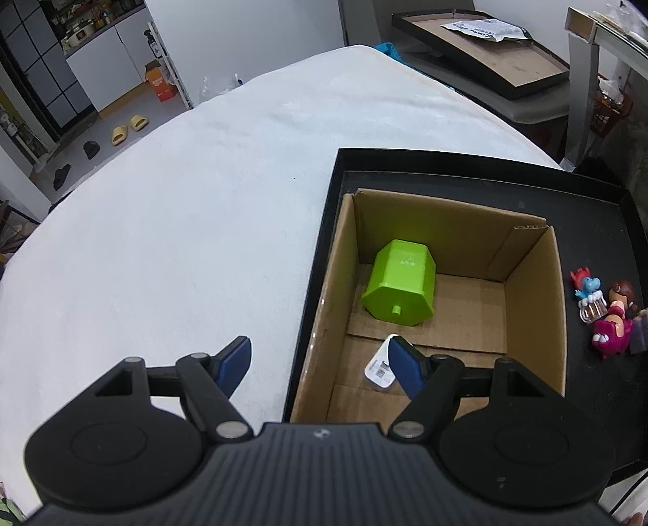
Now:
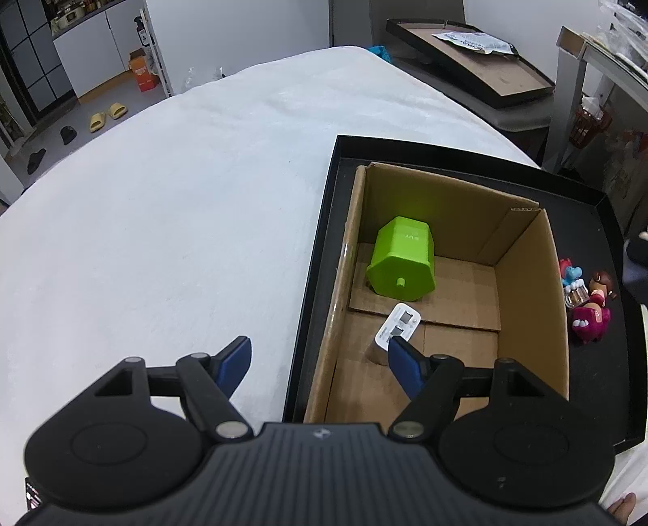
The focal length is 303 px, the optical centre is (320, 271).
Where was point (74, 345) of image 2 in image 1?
[98, 366]
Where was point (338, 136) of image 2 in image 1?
[340, 150]
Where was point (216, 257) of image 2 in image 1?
[223, 283]
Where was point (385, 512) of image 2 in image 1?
on the gripper
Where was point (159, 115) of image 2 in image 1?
[170, 135]
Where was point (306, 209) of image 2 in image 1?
[310, 229]
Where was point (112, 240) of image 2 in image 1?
[129, 266]
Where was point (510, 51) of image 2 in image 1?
[523, 35]
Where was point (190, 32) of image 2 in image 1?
[200, 42]
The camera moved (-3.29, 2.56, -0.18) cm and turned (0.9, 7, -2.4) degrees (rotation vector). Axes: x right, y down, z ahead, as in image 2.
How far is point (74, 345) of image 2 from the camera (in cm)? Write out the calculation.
Match in image 1: (98, 366)
Lens distortion: too large to triangulate
Depth by eye: about 24.2 cm
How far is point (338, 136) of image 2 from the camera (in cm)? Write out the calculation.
Match in image 1: (340, 150)
Lens distortion: too large to triangulate
Depth by eye: about 32.5 cm
